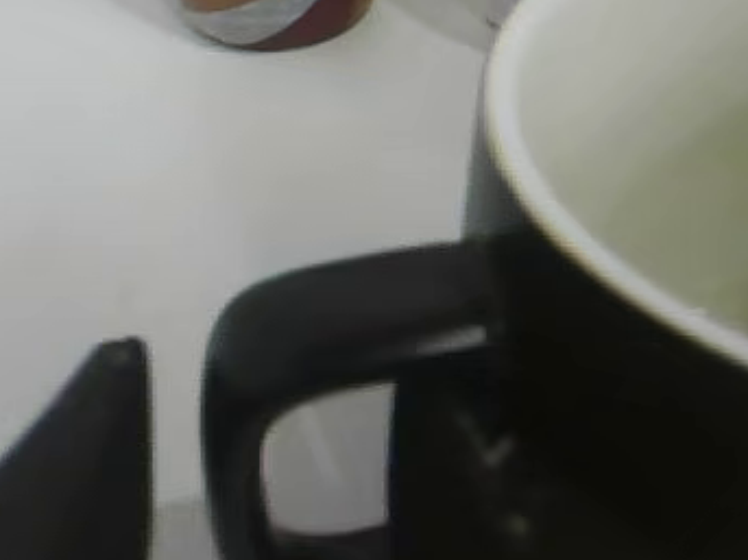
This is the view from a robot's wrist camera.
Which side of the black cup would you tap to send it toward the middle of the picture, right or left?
right
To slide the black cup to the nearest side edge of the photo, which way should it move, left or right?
right
